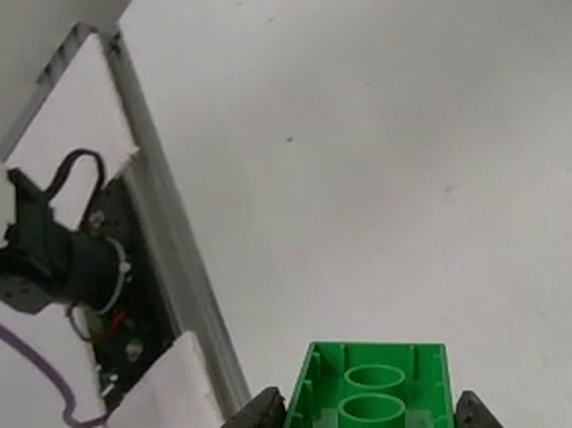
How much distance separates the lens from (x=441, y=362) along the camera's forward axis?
160 mm

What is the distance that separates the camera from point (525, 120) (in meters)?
0.430

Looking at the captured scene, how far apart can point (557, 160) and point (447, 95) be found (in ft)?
0.315

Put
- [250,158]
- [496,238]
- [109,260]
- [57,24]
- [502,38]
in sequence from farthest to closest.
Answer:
[57,24]
[109,260]
[250,158]
[502,38]
[496,238]

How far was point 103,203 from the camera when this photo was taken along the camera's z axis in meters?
0.738

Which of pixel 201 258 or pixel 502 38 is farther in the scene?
pixel 201 258

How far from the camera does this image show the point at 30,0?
2.835ft

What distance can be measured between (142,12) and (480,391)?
55.3 centimetres

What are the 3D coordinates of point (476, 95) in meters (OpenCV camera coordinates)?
(0.114, -0.071, 0.461)

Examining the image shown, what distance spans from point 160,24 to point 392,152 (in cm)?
35.5

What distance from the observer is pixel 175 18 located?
0.755 m

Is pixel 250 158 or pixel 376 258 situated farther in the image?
pixel 250 158

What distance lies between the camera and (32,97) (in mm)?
940

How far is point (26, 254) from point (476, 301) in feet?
1.090

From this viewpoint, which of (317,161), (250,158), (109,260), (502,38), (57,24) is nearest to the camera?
(502,38)

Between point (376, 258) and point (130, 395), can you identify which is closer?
point (376, 258)

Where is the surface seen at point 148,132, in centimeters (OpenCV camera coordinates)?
(-12.1, -7.1, 73.8)

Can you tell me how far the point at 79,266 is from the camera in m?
0.636

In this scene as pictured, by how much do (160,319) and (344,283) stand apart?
19.4cm

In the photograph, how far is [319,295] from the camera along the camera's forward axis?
0.512 meters

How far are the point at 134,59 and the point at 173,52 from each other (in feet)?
0.219

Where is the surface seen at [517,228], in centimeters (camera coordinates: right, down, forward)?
(12.6, 0.7, 41.2)

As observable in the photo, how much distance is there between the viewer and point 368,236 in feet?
1.624
